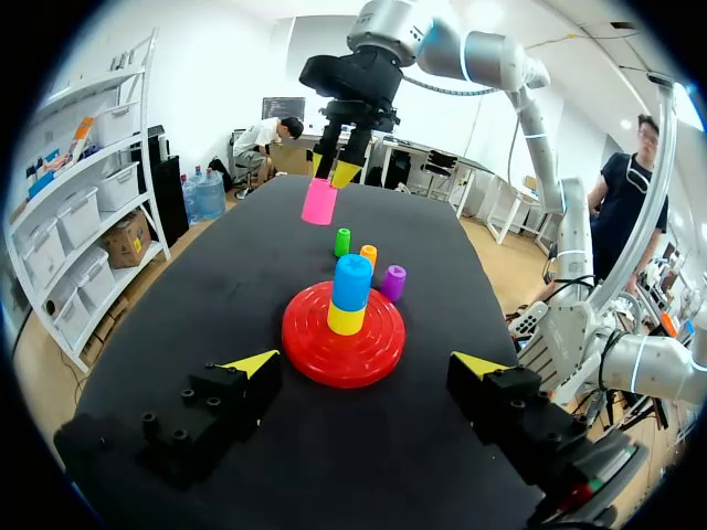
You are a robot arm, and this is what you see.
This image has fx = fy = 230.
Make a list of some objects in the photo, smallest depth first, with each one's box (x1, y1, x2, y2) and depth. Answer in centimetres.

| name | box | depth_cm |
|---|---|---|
| red round plate | [282, 282, 405, 389] | 27.1 |
| purple cup | [381, 265, 407, 303] | 36.9 |
| orange cup | [360, 245, 378, 271] | 39.9 |
| green cup | [334, 227, 350, 257] | 43.9 |
| black office chair | [421, 150, 457, 198] | 220.2 |

